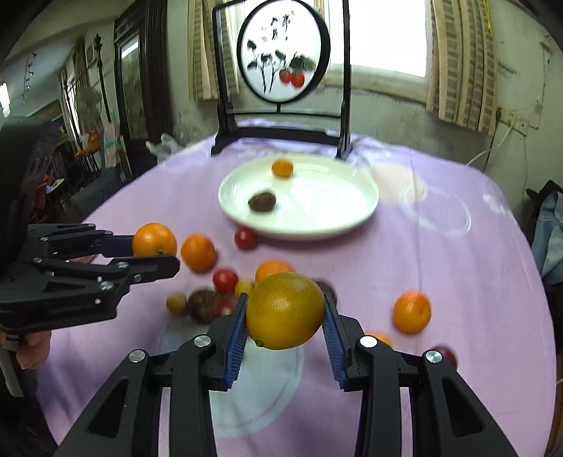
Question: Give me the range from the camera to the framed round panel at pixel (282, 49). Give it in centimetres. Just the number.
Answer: 39.8

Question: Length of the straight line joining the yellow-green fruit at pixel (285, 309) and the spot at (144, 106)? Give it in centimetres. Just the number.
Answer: 174.1

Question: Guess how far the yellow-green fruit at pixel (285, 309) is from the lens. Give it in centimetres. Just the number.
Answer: 9.4

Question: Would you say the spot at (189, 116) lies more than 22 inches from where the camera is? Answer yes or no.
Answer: Yes.

